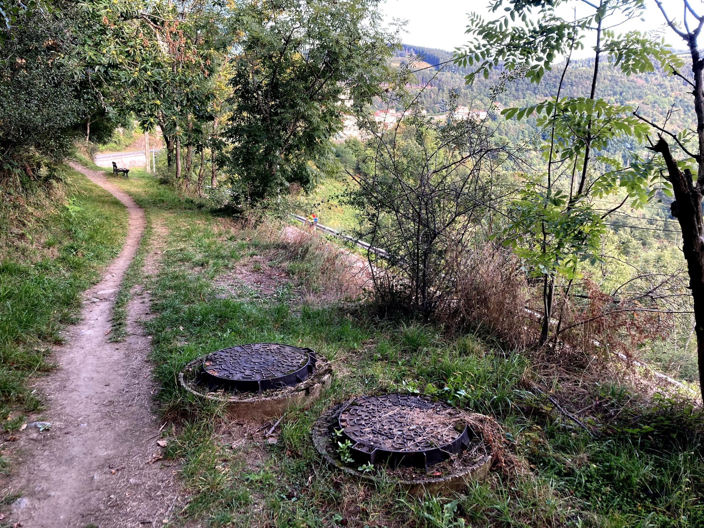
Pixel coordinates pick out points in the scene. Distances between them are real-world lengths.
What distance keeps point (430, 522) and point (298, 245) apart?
774 cm

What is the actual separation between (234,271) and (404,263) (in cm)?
392

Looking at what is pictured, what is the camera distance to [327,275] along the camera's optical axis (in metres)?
7.83

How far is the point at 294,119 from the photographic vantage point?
40.8ft

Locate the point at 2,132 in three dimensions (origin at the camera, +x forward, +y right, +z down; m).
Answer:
(7.62, -6.27, -2.35)

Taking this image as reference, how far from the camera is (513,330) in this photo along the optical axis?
4.77 m

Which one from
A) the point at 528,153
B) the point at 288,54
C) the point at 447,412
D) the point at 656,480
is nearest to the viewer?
the point at 656,480

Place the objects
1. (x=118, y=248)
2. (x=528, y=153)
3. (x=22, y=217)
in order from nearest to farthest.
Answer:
(x=528, y=153) → (x=22, y=217) → (x=118, y=248)

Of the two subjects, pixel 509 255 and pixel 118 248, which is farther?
pixel 118 248

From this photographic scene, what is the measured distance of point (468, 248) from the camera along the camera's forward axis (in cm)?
525

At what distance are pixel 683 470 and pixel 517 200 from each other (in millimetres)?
2503

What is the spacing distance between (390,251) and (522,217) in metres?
2.06

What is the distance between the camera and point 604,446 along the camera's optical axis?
3.05 metres

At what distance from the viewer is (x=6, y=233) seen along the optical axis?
7004mm

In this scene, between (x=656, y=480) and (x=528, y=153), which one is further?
(x=528, y=153)

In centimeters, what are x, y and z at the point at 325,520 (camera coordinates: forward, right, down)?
(251, -16, 151)

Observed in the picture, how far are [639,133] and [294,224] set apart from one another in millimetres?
10267

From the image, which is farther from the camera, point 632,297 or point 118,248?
point 118,248

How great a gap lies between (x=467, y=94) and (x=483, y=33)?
8.69ft

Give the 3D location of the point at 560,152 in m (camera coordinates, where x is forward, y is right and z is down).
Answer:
(4.20, 2.05, -1.10)

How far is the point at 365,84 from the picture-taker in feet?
38.3

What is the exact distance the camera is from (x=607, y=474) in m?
2.80

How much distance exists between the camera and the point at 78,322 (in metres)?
5.42
